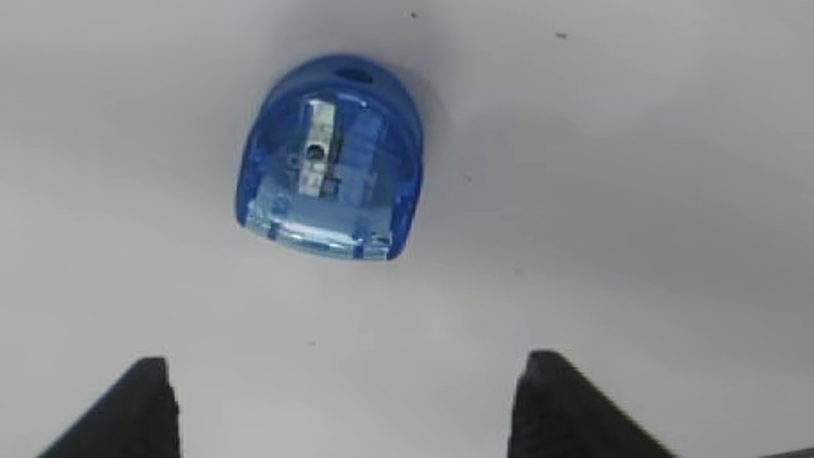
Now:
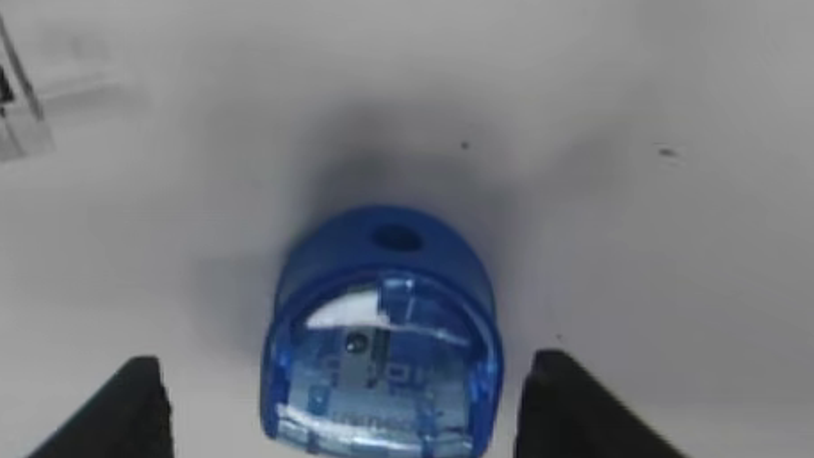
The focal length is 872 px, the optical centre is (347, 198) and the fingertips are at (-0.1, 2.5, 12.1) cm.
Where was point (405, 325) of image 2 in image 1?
[354, 140]
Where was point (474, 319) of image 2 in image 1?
[407, 143]
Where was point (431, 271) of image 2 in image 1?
[379, 97]
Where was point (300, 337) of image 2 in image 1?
[273, 141]
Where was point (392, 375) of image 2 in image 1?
[340, 182]
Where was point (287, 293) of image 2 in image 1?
[266, 110]
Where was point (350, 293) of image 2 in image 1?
[314, 109]
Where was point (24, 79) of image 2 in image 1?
out of view
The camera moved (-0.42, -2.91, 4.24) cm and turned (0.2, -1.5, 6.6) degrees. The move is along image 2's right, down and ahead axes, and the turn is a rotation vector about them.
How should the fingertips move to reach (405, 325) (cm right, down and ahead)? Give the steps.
In image 1: (354, 140)
Lens distortion: small
Without the rotation = (354, 140) rotated by (-0.2, 1.5, -6.6) degrees = (370, 141)
Shift in y = 141 − 325 = -184 px
Pixels from centre = 141 − 198 = -57 px
Depth = (focal length × move down − pixels from centre × move ahead) / shift = (872 × (-2.91) − (-57) × 4.24) / (-184) = (-2537.52 − (-241.68)) / (-184) = -2295.84 / (-184) = 12.5 cm
Right of the camera = (x − centre x) × depth / focal length = (405 − 347) × 12.5 / 872 = 0.8 cm
Down from the camera = (y − centre y) × depth / focal length = (325 − 198) × 12.5 / 872 = 1.8 cm
From the fingertips = (right, down, depth) − fingertips = (0.8, 1.8, 12.5) − (-0.1, 2.5, 12.1) = (0.9, -0.7, 0.4) cm
Between the fingers? maybe
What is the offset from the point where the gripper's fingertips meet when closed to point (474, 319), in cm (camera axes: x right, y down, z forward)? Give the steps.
In image 1: (407, 143)
Lens distortion: small
Without the rotation = (407, 143) rotated by (-0.2, 1.5, -6.6) degrees = (423, 138)
Shift in y = 138 − 319 = -181 px
Pixels from centre = 138 − 198 = -60 px
Depth = (focal length × move down − pixels from centre × move ahead) / shift = (872 × (-2.91) − (-60) × 4.24) / (-181) = (-2537.52 − (-254.4)) / (-181) = -2283.12 / (-181) = 12.6 cm
Right of the camera = (x − centre x) × depth / focal length = (474 − 347) × 12.6 / 872 = 1.8 cm
Down from the camera = (y − centre y) × depth / focal length = (319 − 198) × 12.6 / 872 = 1.7 cm
From the fingertips = (right, down, depth) − fingertips = (1.8, 1.7, 12.6) − (-0.1, 2.5, 12.1) = (1.9, -0.8, 0.5) cm
Between the fingers? maybe
